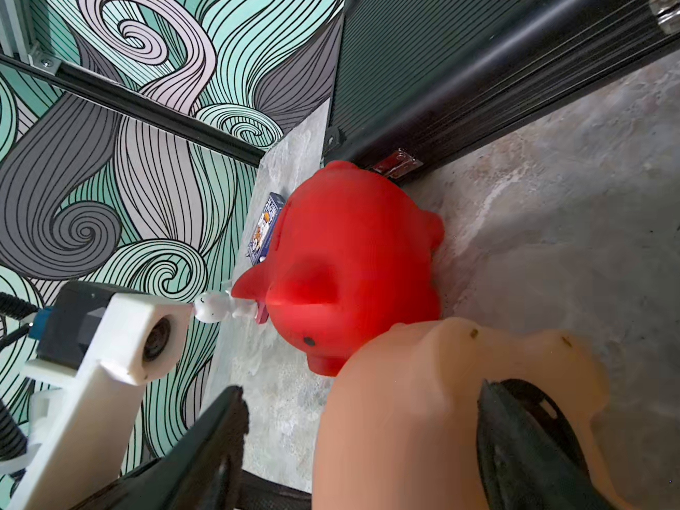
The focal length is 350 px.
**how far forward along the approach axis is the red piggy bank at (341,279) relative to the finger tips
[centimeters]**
Depth-wise, along the approach, the red piggy bank at (341,279) lies in front of the fingers by 8.3 centimeters.

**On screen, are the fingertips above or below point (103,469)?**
In the picture, the fingertips are above point (103,469).

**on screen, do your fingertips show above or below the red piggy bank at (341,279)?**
In the picture, the fingertips are below the red piggy bank at (341,279).

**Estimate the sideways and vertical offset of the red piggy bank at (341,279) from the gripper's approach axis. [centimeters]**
Aligning the claw with the red piggy bank at (341,279) in the tool frame takes 0.7 centimeters left and 2.4 centimeters down.

